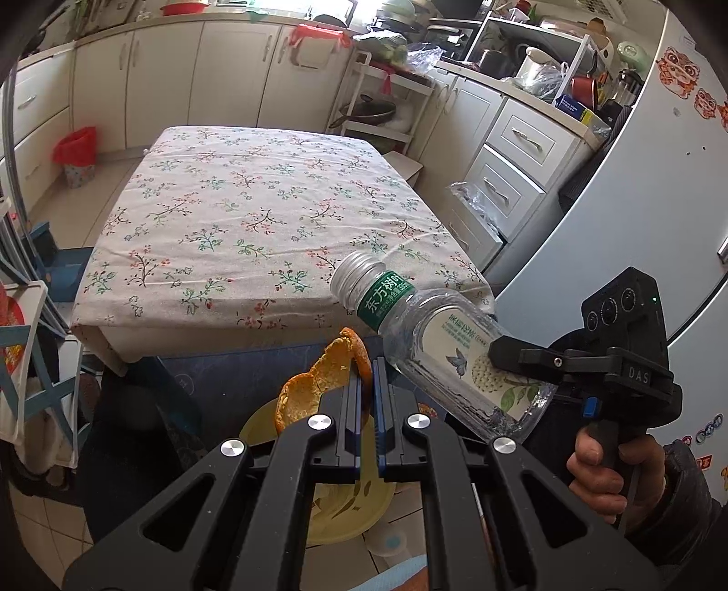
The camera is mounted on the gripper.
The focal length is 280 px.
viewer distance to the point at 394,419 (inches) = 3
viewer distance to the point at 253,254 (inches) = 11
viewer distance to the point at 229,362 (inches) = 24
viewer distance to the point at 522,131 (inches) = 27
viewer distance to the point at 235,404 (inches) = 21
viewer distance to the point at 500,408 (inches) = 5
